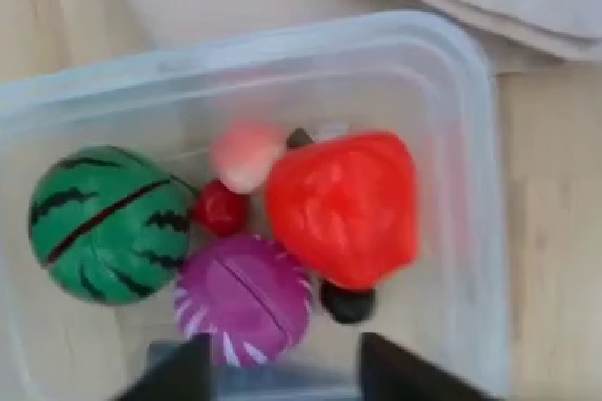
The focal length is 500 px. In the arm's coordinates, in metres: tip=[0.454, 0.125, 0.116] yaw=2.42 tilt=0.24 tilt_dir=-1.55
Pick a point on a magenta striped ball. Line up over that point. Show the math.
Magenta striped ball: pixel (246, 300)
Spot straight below the gripper: (308, 286)
Gap right in the picture ≈ -0.021 m
Gap up in the picture ≈ -0.005 m
Picture right, in the arm's axes = (cos(yaw), sin(yaw)) = (cos(2.42), sin(2.42)) = (-0.751, 0.661)
Picture up, in the arm's axes = (-sin(yaw), cos(yaw)) = (-0.661, -0.751)
Move = gap right × picture right + gap up × picture up = -0.021 × (-0.751, 0.661) + (-0.005) × (-0.661, -0.751) = (0.019, -0.010) m
New position = tip + move = (0.454, 0.125) + (0.019, -0.010) = (0.473, 0.115) m
Distance to move = √(0.019² + (-0.010)²) = 0.021 m
Already lined up (within 0.02 m)? 0.021 ≥ 0.02, so no
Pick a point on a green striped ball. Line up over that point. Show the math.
Green striped ball: pixel (109, 223)
Spot straight below the gripper: (308, 286)
Gap right in the picture ≈ -0.065 m
Gap up in the picture ≈ 0.023 m
Picture right, in the arm's axes = (cos(yaw), sin(yaw)) = (cos(2.42), sin(2.42)) = (-0.751, 0.661)
Picture up, in the arm's axes = (-sin(yaw), cos(yaw)) = (-0.661, -0.751)
Move = gap right × picture right + gap up × picture up = -0.065 × (-0.751, 0.661) + 0.023 × (-0.661, -0.751) = (0.034, -0.060) m
New position = tip + move = (0.454, 0.125) + (0.034, -0.060) = (0.488, 0.065) m
Distance to move = √(0.034² + (-0.060)²) = 0.069 m
Already lined up (within 0.02 m)? 0.069 ≥ 0.02, so no
